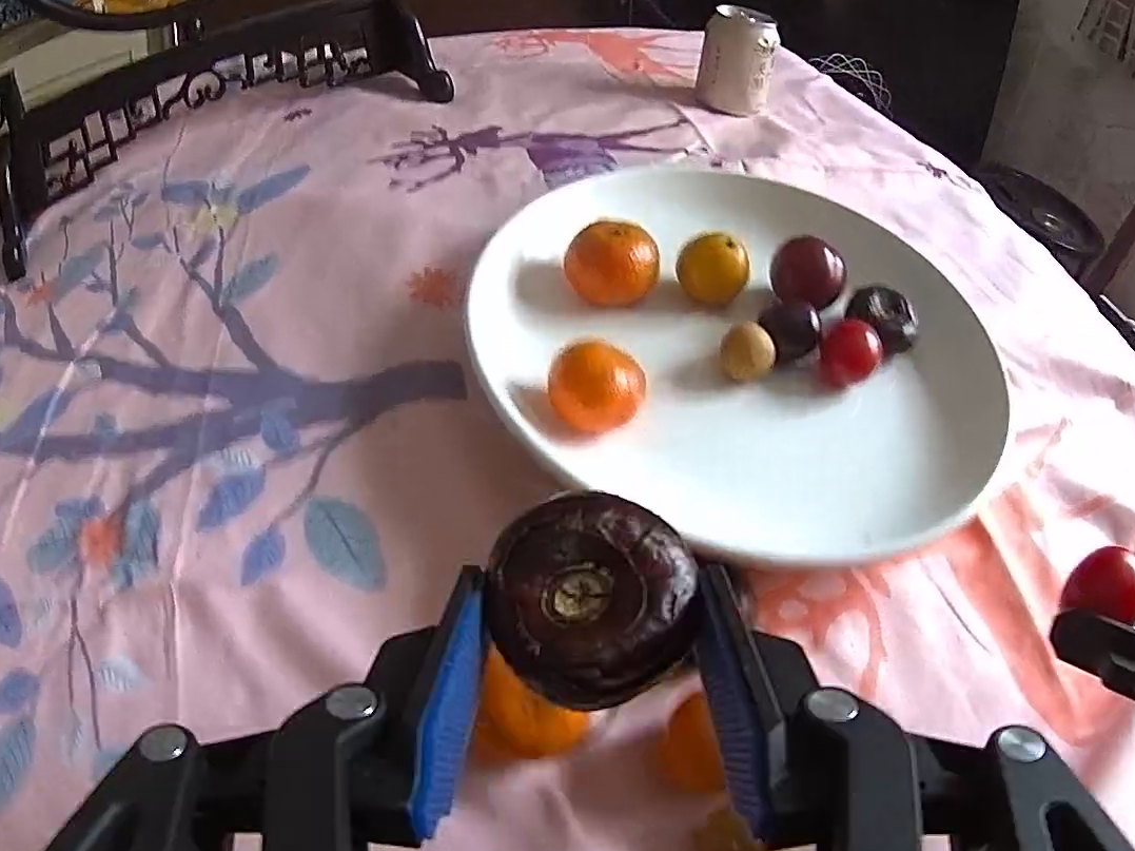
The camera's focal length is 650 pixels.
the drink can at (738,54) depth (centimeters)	46.9
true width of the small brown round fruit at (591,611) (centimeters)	3.8
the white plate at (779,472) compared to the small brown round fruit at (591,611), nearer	small brown round fruit
